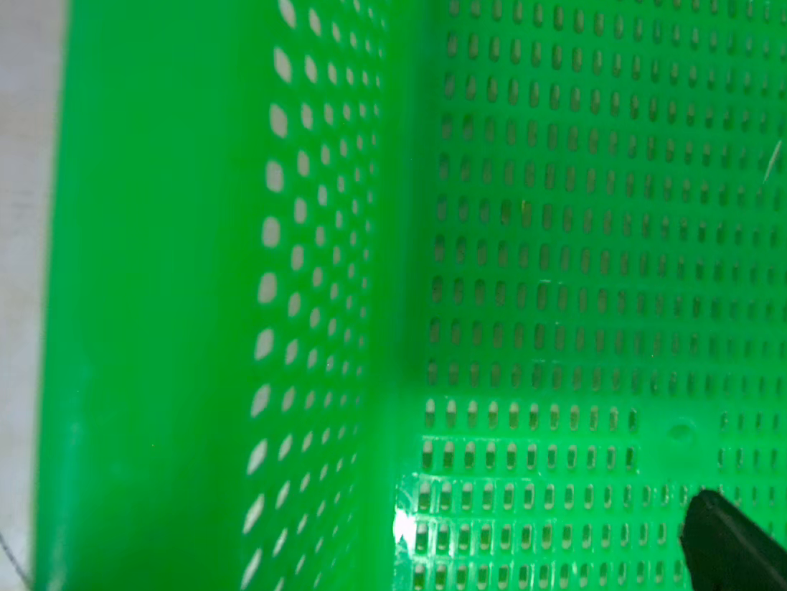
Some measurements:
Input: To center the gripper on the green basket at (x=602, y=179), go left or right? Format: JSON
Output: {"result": "right"}
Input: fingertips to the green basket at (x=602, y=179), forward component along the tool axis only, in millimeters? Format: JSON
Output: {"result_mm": 83}
